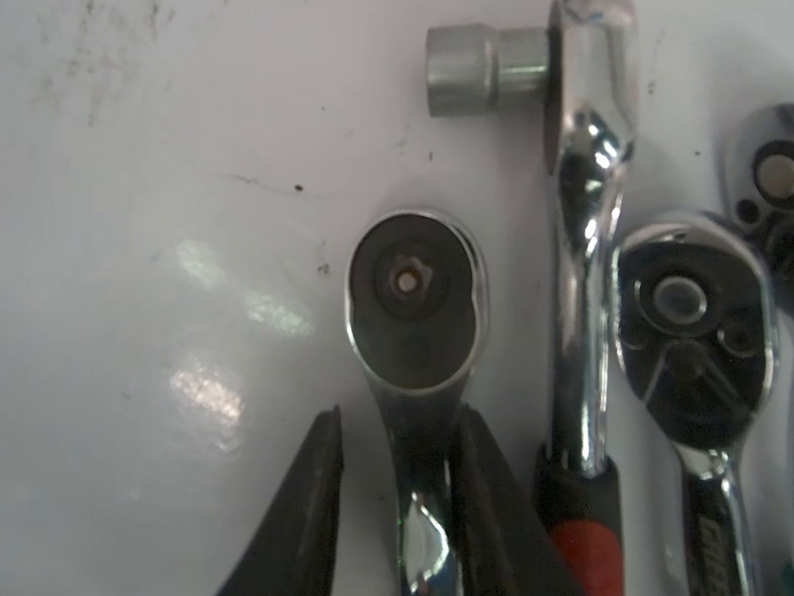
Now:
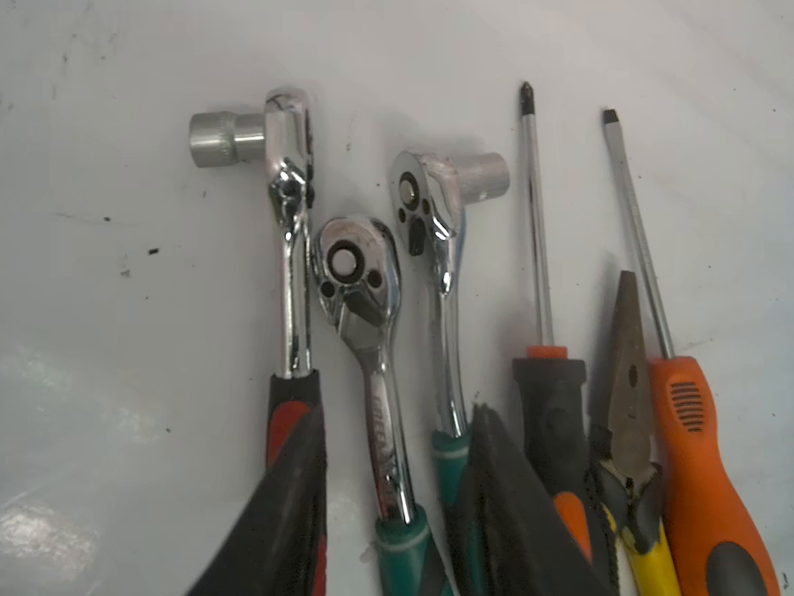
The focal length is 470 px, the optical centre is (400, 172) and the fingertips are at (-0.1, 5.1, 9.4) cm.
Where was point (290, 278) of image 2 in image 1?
[579, 314]
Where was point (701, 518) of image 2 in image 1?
out of view
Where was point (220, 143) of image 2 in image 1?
[476, 79]
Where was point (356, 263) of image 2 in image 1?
[704, 304]
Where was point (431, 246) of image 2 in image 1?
out of view
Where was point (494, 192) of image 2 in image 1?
out of view
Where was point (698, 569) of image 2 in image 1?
out of view
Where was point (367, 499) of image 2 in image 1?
out of view
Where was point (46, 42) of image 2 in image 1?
out of view
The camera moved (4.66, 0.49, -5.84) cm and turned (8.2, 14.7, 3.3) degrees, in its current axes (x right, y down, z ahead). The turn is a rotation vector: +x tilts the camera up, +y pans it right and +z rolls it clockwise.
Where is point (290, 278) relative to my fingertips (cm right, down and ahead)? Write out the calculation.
Match in image 1: (579, 314)
Lens distortion: small
With the camera's turn undone = (579, 314) rotated by (-8.2, -14.7, -3.3) degrees = (466, 372)
Shift in x = 466 − 290 = 176 px
Pixels from centre = 466 − 400 = 66 px
Depth = (focal length × move right − pixels from centre × move ahead) / shift = (470 × 4.66 − 66 × (-5.84)) / 176 = (2190.2 − (-385.44)) / 176 = 2575.64 / 176 = 14.6 cm
Right of the camera ≈ -3.5 cm
Down from the camera ≈ 3.1 cm
Offset = (right, down, depth) − fingertips = (-3.5, 3.1, 14.6) − (-0.1, 5.1, 9.4) = (-3.4, -2.0, 5.2) cm
Between the fingers? no
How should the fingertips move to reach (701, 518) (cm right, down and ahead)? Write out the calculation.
Match in image 1: out of view, so can't triangulate
Estimated depth ≈ 16.6 cm
Right of the camera ≈ 10.7 cm
Down from the camera ≈ 11.5 cm
Offset = (right, down, depth) − fingertips = (10.7, 11.5, 16.6) − (-0.1, 5.1, 9.4) = (10.8, 6.4, 7.2) cm
Between the fingers? no
